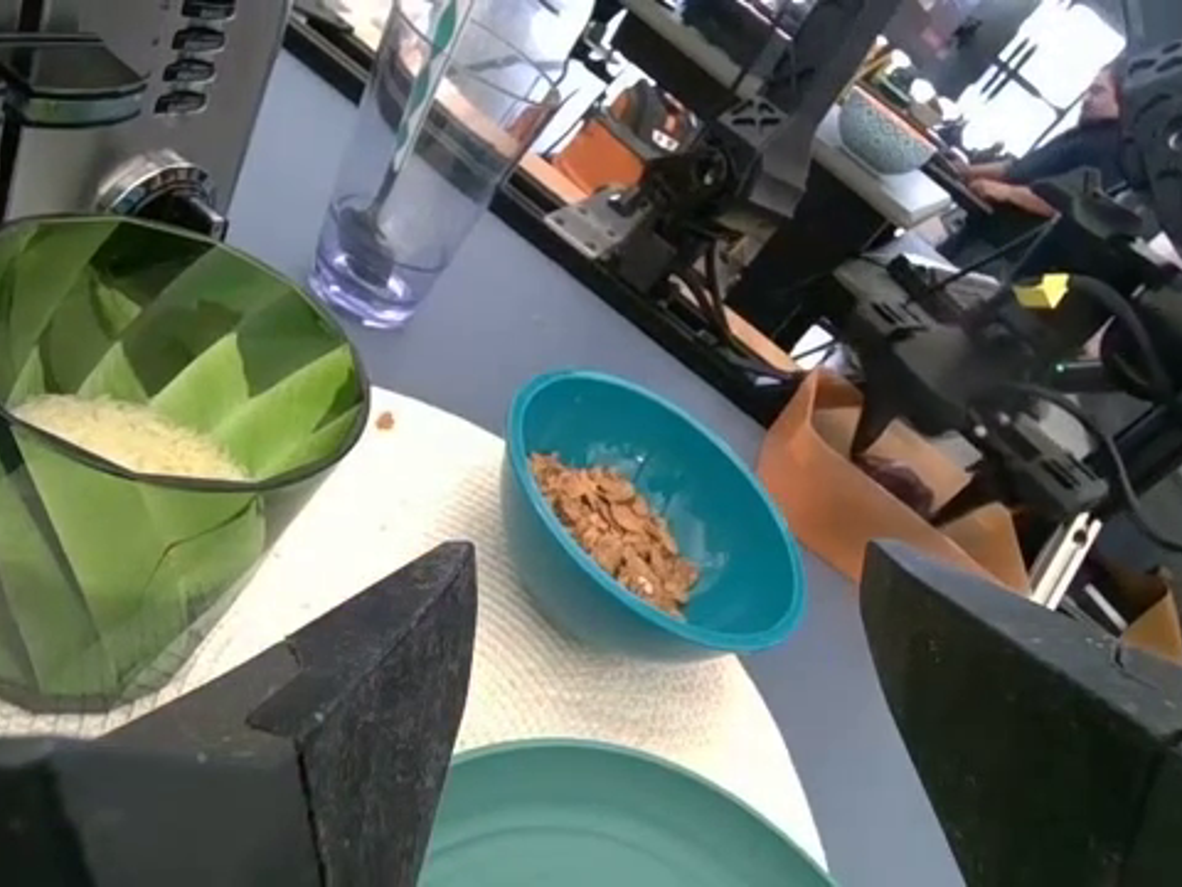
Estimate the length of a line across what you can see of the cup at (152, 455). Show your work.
Actual size ≈ 12.9 cm
Endpoints: (145, 222), (159, 685)
Apparent size = sqrt((159 - 145)^2 + (685 - 222)^2) = 463 px
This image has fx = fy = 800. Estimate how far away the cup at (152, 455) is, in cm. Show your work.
Distance from the camera = focal length * actual size / apparent size = 800 * 12.9 / 463 = 22.3 cm
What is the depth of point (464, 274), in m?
0.54
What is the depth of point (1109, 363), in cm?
41.7
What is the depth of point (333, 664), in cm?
7.1
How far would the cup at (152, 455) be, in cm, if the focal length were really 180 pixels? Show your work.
Distance from the camera = focal length * actual size / apparent size = 180 * 12.9 / 463 = 5.0 cm
